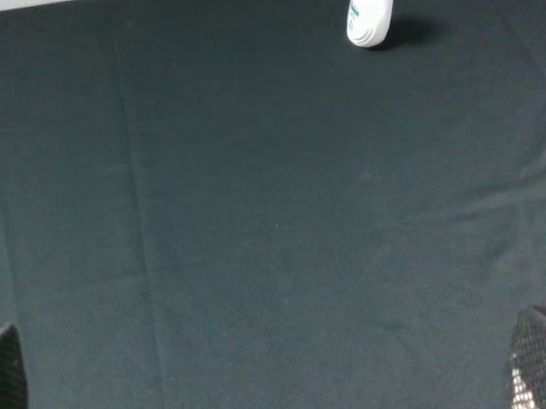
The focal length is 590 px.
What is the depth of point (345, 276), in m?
0.473
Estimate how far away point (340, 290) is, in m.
0.467
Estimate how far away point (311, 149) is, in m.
0.543
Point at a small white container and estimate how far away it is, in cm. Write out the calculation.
Position in the image: (371, 13)
Endpoints: (349, 9), (391, 15)
Span in pixels = sqrt((391 - 349)^2 + (15 - 9)^2) = 42 px
Real span ≈ 4.1 cm
Distance from the camera = focal length * real span / span in pixels = 590 * 4.1 / 42 = 57.6 cm
